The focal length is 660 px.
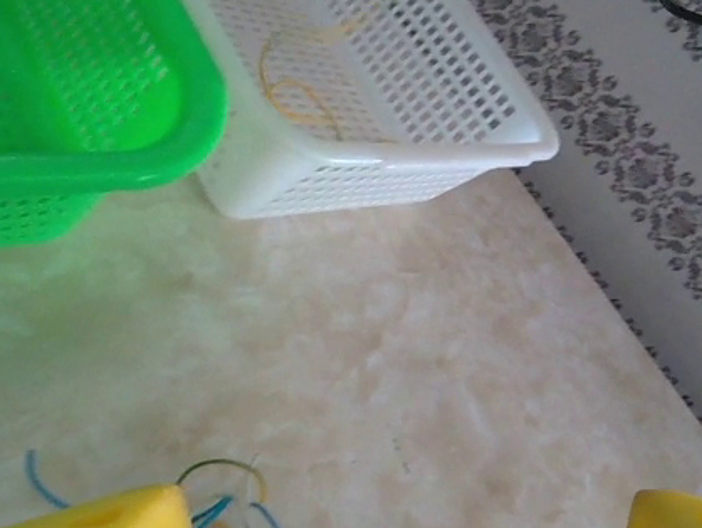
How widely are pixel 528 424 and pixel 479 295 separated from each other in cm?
10.2

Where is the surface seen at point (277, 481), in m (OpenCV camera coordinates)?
(-0.034, 0.102, 0.311)

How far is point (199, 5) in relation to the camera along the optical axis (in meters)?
0.307

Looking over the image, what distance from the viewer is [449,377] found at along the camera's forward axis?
41.4cm

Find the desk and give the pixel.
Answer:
[432,409]

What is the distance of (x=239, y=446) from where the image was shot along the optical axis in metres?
0.310

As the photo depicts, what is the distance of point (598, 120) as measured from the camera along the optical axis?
2.103 feet

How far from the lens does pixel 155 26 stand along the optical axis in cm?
30.7

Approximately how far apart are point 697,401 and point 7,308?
1.988 ft

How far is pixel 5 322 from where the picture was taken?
0.286 m

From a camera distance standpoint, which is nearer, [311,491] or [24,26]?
[311,491]

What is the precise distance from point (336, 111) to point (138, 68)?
20.8 cm

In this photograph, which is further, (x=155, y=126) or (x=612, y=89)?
(x=612, y=89)

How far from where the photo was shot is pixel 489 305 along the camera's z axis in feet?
1.588

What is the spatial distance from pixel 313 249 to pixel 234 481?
0.159 metres

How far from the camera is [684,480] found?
495 millimetres

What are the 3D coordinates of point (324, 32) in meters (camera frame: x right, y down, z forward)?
(-0.021, -0.191, 0.555)

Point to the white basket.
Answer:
(383,174)

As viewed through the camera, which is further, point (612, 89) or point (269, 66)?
point (612, 89)
